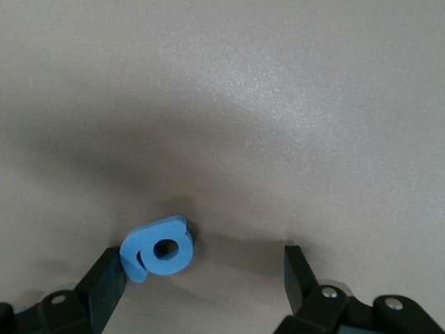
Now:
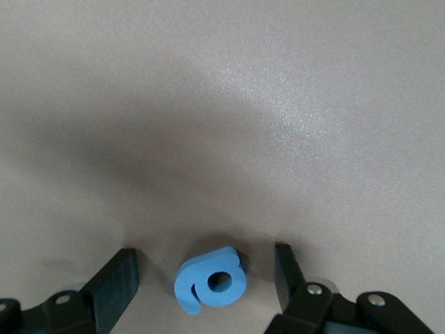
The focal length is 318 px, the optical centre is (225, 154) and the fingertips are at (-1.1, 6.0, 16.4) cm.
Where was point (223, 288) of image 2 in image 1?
[170, 257]
